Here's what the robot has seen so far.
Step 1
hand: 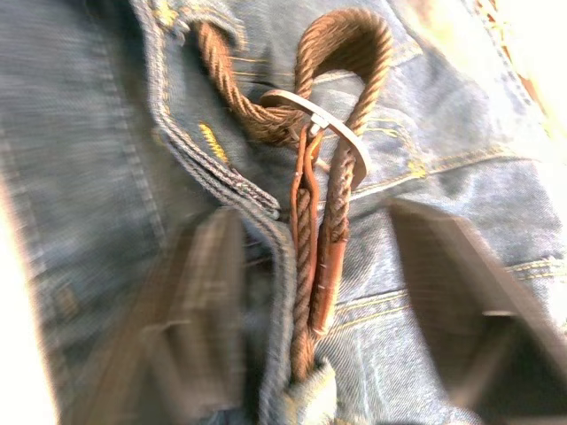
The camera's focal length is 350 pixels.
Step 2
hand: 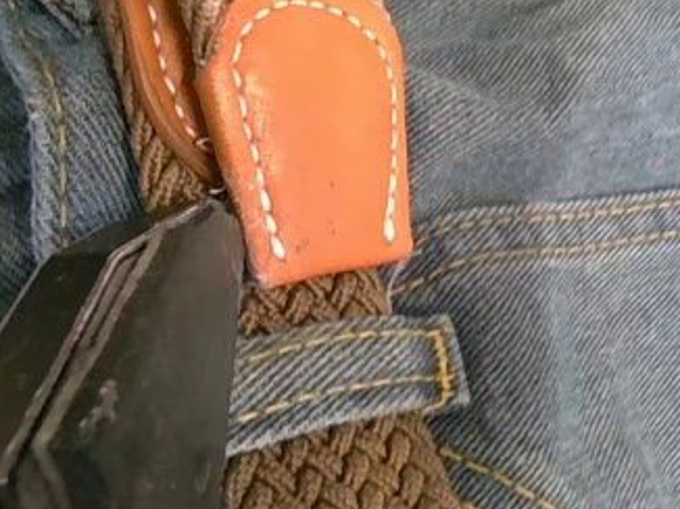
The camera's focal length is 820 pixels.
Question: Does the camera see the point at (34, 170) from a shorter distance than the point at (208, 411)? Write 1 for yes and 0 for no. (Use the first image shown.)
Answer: 0

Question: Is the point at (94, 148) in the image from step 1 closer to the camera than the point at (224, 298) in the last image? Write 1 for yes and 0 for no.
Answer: 0

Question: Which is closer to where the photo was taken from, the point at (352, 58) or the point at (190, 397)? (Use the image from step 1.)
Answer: the point at (190, 397)

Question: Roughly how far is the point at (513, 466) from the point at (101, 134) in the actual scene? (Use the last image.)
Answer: 2.9 inches

